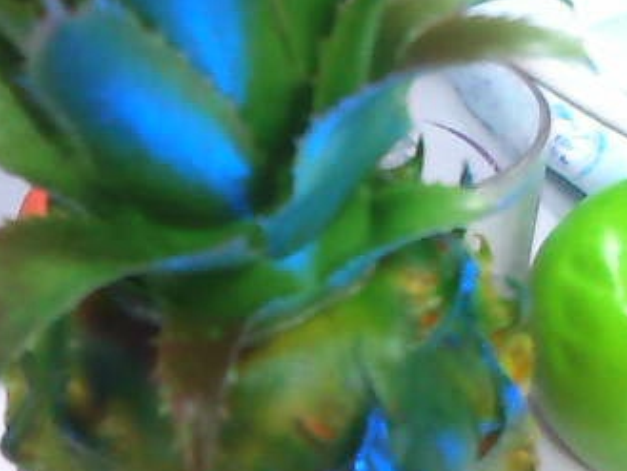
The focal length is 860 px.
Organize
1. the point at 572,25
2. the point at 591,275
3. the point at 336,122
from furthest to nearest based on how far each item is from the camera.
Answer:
the point at 572,25, the point at 591,275, the point at 336,122

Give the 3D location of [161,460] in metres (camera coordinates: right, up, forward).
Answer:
(-0.022, -0.032, 0.126)

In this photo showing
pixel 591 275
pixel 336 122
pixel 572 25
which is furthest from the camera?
pixel 572 25

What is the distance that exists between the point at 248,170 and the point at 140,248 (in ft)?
0.06

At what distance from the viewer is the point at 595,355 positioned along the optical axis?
207 mm

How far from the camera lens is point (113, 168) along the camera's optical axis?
10.5cm

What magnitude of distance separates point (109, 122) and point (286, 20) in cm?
2.4

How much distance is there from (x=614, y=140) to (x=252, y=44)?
8.85 inches

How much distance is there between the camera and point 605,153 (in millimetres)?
296

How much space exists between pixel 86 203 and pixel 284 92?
31 mm

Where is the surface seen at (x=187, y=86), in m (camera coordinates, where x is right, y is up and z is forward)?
(-0.014, 0.017, 0.097)

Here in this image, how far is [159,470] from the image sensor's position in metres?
0.13

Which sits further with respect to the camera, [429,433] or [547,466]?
[547,466]

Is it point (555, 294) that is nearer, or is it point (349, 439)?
point (349, 439)

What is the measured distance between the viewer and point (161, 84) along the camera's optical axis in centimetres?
9.4

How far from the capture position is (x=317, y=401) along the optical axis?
0.12 m

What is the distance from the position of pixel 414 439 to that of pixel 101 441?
45 millimetres

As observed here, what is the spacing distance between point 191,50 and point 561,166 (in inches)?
9.50

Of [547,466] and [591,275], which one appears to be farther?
[547,466]

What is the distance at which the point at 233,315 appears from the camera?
116 millimetres

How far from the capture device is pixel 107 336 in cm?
12.5

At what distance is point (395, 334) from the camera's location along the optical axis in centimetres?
12.3

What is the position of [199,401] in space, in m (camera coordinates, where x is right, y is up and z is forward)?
(-0.014, -0.020, 0.105)
